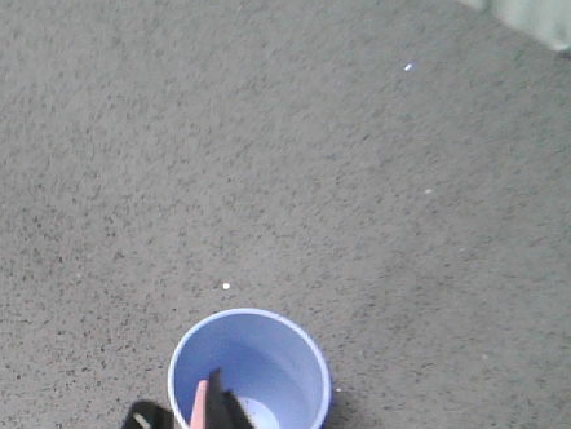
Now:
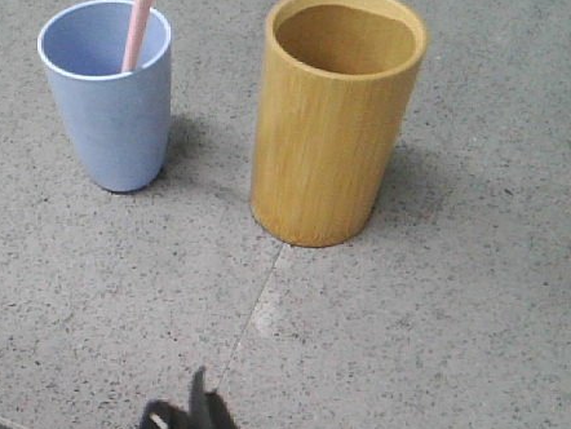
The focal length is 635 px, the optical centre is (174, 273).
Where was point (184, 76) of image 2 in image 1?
[346, 321]
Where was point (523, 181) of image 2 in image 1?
out of view
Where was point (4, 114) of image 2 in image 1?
[136, 306]
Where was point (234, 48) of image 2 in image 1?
[420, 297]
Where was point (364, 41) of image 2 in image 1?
out of view
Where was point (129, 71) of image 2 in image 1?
out of view
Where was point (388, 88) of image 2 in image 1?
out of view
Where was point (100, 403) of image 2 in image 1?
out of view
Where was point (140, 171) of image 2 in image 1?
out of view
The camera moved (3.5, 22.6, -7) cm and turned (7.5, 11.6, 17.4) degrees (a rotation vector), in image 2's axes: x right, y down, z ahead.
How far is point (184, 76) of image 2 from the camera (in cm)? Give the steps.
Same point in image 1: (346, 321)
Lens distortion: small
With the camera's turn undone = (346, 321) rotated by (-7.5, -11.6, -17.4) degrees = (235, 368)
Parallax in y = 368 − 76 = 292 px
Pixels from centre = 368 − 273 = 95 px
Depth = (focal length × move down − pixels from centre × move ahead) ÷ parallax = (635 × 22.6 − 95 × (-7)) ÷ 292 = (14351 − (-665)) ÷ 292 = 15016 ÷ 292 = 51.4 cm
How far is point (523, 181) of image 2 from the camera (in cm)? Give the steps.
Same point in image 1: out of view, so can't triangulate
Depth ≈ 43.5 cm
